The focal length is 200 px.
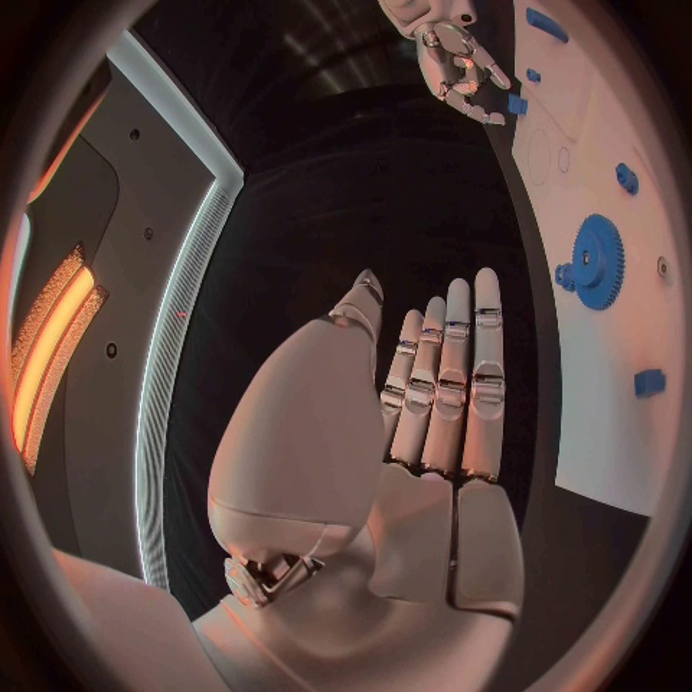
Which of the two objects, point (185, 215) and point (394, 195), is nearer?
point (394, 195)

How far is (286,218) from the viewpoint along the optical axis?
3.059 ft

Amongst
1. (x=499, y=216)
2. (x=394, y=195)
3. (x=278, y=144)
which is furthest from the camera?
(x=278, y=144)

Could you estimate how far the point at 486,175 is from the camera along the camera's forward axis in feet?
2.034

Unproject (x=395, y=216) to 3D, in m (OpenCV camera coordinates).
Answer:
(0.186, -0.410, 0.707)

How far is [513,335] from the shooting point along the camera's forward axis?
46.0 cm

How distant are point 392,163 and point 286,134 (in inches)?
36.16

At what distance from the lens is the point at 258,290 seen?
837 mm

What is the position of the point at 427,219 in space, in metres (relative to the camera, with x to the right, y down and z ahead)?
(0.300, -0.385, 0.658)

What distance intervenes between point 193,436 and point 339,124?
66.32 inches

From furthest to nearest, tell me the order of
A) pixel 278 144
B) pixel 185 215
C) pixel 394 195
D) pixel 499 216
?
pixel 278 144 → pixel 185 215 → pixel 394 195 → pixel 499 216

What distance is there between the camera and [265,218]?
3.301 feet

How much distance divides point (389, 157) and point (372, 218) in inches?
15.10

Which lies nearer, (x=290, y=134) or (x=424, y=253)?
(x=424, y=253)

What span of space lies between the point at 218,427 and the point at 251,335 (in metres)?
0.355

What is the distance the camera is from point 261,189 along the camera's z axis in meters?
1.159

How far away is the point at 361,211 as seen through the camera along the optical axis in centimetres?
77.2

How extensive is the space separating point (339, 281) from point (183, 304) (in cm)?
103.0

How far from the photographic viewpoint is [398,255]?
2.148 ft

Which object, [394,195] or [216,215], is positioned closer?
[394,195]

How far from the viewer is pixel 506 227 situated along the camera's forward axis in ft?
1.782

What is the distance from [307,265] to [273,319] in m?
0.225

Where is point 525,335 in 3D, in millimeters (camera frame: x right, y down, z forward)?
(527, -25, 445)
